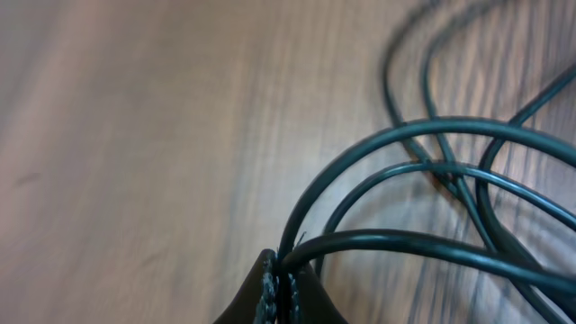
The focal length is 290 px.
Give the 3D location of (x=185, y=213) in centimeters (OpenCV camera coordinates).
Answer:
(-6.7, 3.3, 18.9)

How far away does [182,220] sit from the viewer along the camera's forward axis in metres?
0.189

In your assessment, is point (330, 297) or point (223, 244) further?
point (223, 244)

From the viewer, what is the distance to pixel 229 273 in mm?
168

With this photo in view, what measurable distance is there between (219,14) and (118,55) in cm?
10.5

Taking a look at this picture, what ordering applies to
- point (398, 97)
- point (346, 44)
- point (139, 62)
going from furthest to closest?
point (139, 62) > point (346, 44) > point (398, 97)

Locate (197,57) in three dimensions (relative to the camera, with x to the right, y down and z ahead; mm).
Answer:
(-71, -82, 228)

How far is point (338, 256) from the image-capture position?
0.151 metres

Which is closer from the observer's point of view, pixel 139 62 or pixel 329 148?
pixel 329 148

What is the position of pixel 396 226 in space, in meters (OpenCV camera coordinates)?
(0.054, 0.032, 0.146)

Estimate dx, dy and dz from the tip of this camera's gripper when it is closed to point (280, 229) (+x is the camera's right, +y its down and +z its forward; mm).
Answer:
(-4, 4, 71)

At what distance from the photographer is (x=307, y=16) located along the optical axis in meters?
0.204

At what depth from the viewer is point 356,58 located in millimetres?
181

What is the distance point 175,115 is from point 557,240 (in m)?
0.230

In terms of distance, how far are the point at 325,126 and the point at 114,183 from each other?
0.535 feet

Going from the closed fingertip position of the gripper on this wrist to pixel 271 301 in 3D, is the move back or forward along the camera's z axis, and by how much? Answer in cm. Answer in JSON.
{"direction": "back", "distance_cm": 2.9}

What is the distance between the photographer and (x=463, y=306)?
12.8cm

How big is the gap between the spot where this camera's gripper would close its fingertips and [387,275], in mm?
70

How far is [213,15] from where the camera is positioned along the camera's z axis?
0.775 ft

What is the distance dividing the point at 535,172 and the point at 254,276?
138 millimetres

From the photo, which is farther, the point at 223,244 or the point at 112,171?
the point at 112,171

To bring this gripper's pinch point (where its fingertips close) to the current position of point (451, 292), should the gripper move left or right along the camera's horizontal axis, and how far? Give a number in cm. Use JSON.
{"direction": "right", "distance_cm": 7.4}

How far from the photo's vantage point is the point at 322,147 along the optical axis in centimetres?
17.1

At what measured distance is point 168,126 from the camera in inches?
8.54

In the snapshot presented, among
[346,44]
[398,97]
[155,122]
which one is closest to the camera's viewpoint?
[398,97]

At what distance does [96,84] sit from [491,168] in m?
0.306

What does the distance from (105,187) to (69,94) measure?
11.7cm
